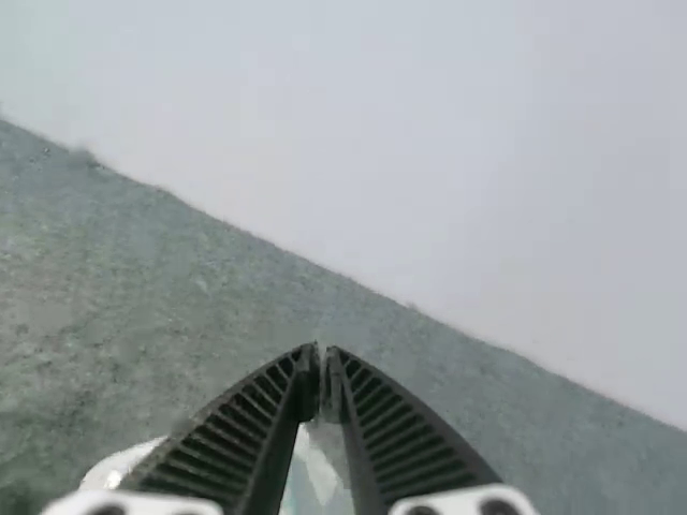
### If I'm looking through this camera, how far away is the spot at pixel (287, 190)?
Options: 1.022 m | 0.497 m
0.497 m

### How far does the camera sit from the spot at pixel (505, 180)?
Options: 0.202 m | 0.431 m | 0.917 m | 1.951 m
0.431 m

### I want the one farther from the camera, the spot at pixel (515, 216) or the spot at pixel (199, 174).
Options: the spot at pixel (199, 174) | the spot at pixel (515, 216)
the spot at pixel (199, 174)

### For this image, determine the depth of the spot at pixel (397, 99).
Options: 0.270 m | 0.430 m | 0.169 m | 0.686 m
0.430 m

